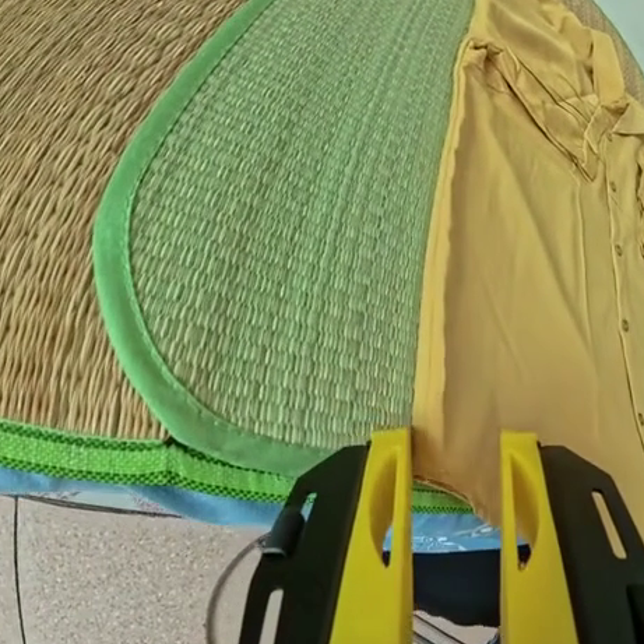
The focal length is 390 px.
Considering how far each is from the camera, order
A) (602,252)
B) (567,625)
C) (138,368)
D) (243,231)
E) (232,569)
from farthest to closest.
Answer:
(232,569), (602,252), (243,231), (138,368), (567,625)

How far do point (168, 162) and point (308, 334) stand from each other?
9.8 cm

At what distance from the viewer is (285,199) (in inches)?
7.49

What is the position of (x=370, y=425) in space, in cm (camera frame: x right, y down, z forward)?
(2.2, 4.8, 18.0)

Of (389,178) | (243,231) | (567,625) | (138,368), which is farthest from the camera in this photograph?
(389,178)

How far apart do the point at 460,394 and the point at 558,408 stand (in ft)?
0.326

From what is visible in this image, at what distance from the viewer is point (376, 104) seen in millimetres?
233

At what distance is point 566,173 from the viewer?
0.339m

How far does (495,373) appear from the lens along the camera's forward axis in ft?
0.748

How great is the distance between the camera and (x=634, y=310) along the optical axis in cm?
36.0

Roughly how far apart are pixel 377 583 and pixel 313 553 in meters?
0.017

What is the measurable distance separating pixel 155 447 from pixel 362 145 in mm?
182

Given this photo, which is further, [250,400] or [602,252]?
[602,252]

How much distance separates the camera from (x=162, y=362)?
0.470 feet

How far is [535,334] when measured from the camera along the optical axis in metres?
0.256

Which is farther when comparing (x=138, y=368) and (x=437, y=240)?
(x=437, y=240)

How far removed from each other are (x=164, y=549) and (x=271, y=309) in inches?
24.09

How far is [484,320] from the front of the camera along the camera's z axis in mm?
233

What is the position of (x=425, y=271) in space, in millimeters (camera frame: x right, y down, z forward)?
(57, -30, 225)

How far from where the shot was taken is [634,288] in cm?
37.0

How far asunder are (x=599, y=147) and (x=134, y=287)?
50.2 cm

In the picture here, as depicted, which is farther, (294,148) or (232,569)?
(232,569)

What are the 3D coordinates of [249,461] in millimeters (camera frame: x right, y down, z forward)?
(-30, 51, 149)
